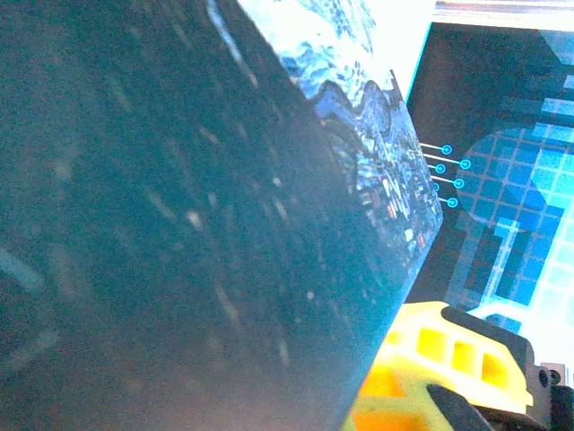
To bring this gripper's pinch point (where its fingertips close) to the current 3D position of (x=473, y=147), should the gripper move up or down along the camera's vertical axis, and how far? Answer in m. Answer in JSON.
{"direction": "up", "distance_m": 0.157}

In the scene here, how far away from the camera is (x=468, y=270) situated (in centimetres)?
63.1

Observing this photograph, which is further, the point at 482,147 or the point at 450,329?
the point at 482,147

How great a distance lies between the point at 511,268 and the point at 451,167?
0.205 m

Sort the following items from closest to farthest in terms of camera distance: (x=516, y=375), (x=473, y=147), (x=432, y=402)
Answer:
(x=432, y=402), (x=516, y=375), (x=473, y=147)

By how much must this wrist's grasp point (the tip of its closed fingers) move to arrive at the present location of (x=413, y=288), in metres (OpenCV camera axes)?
(0.244, 0.108, 0.579)

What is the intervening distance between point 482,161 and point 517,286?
0.747ft

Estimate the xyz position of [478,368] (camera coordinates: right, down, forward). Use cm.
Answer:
(6.6, 5.3, 11.8)

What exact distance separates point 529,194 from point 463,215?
109 millimetres

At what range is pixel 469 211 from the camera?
634 mm

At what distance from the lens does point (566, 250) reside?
57.1cm

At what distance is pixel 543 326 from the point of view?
581mm

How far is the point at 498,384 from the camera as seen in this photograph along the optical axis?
11.7cm

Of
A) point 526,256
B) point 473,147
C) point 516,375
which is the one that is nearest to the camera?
point 516,375

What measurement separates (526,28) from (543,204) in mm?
306

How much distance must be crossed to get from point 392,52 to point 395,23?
1.38 inches

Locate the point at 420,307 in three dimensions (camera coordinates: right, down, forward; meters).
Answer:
(0.047, 0.033, 0.123)

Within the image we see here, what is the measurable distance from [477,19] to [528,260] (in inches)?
17.25

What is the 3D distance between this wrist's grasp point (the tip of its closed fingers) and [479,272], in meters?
0.637

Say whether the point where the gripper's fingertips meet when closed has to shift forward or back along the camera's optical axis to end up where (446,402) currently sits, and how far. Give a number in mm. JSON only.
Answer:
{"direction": "back", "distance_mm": 37}

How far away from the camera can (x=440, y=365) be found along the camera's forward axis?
4.59 inches

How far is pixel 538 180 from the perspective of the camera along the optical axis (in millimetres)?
591

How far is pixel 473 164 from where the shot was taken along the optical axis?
0.633 m

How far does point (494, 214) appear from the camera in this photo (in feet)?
2.022

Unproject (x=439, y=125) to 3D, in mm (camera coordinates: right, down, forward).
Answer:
(289, -170, 660)

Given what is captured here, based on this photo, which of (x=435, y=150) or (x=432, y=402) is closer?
(x=432, y=402)
